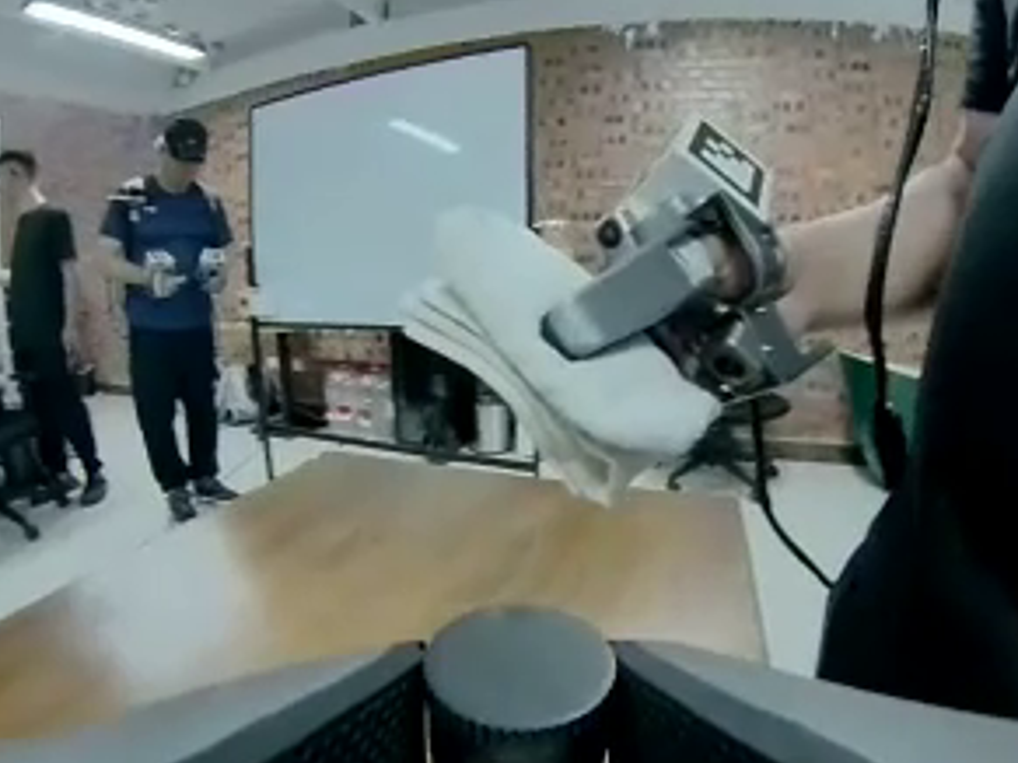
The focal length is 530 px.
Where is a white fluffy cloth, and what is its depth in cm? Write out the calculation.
Pixel: (606, 418)
Edge pixels: (438, 247), (662, 460)
Apparent span = √((662 - 438)² + (460 - 247)²) = 309 px
Physical span ≈ 14.2 cm
Depth = focal length × physical span / apparent span = 530 × 14.2 / 309 = 24.4 cm
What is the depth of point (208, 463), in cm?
214.1
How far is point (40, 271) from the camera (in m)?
1.860
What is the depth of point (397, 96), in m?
1.625
